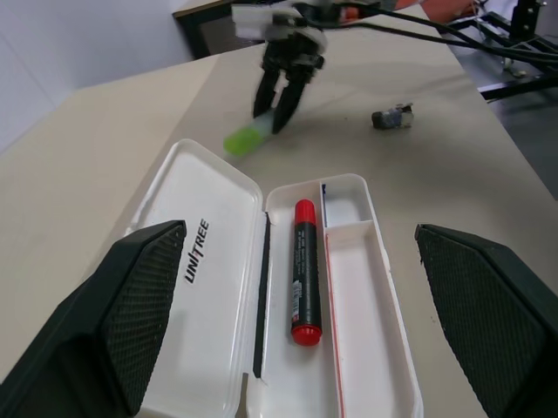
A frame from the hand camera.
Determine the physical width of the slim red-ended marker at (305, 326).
I'd estimate 1.5 centimetres.

